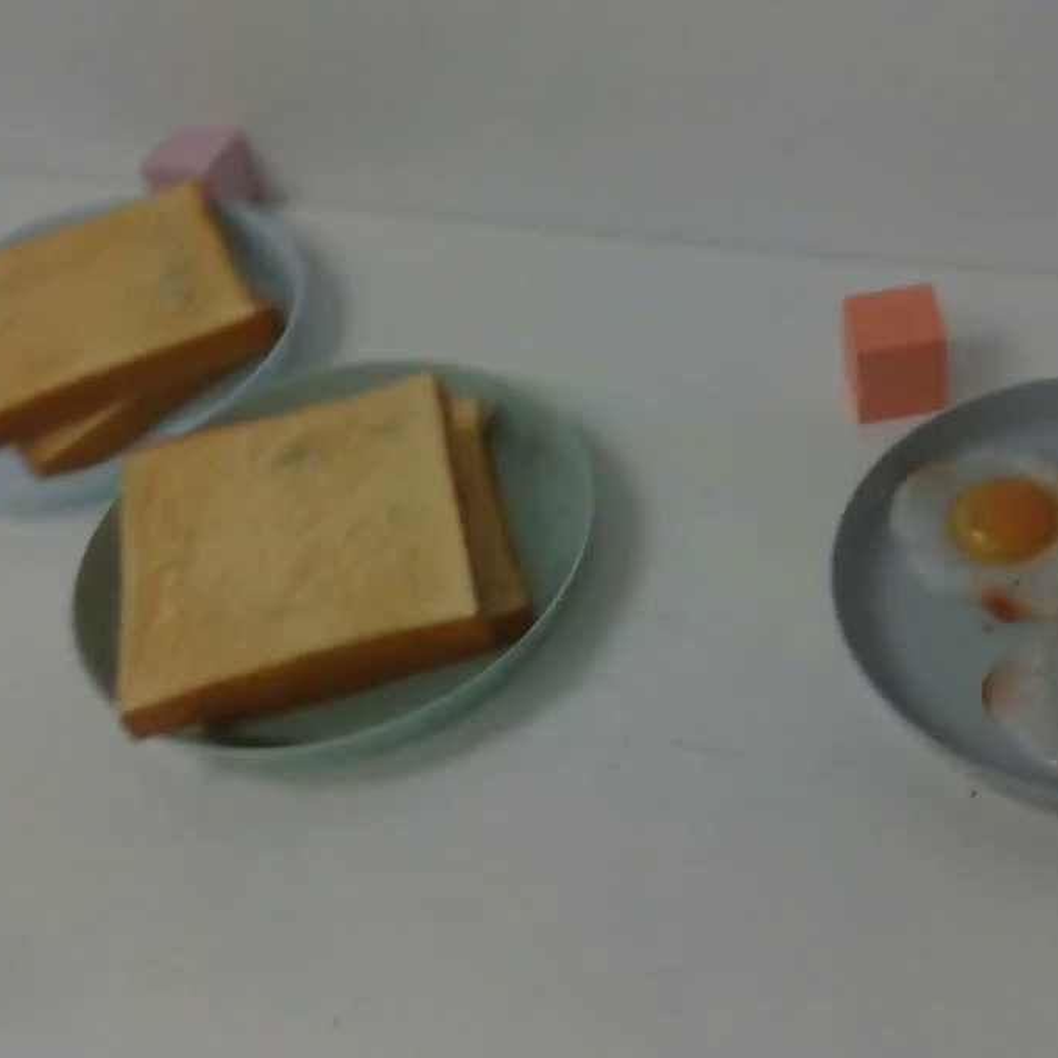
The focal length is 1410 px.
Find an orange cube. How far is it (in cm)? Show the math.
Position in the image: (898, 348)
Edges: (886, 289), (905, 414)
Size in pixels = √((905 - 886)² + (414 - 289)²) = 126 px
True size ≈ 4.8 cm
Distance = focal length × true size / size in pixels = 1410 × 4.8 / 126 = 53.7 cm
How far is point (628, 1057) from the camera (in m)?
0.395
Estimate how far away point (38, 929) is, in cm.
44.3
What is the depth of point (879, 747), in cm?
45.6
